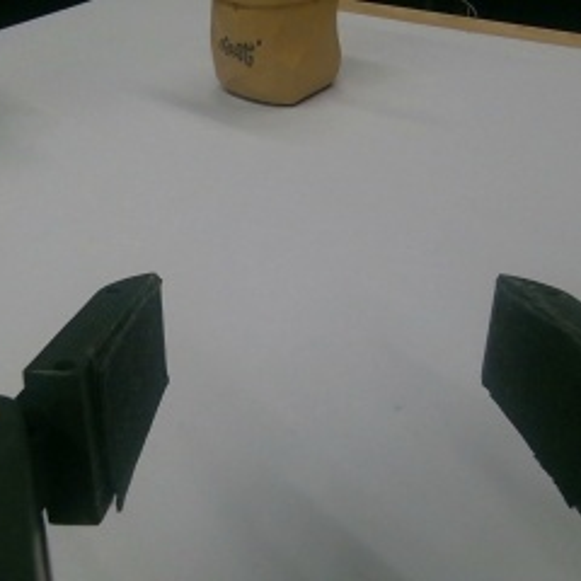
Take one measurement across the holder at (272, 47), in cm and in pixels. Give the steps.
True span ~ 7.9 cm
Edge pixels: (214, 53), (340, 53)
Span in pixels = 340 - 214 = 126 px
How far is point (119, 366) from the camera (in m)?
0.077
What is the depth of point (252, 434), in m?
0.159
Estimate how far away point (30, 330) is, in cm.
20.1
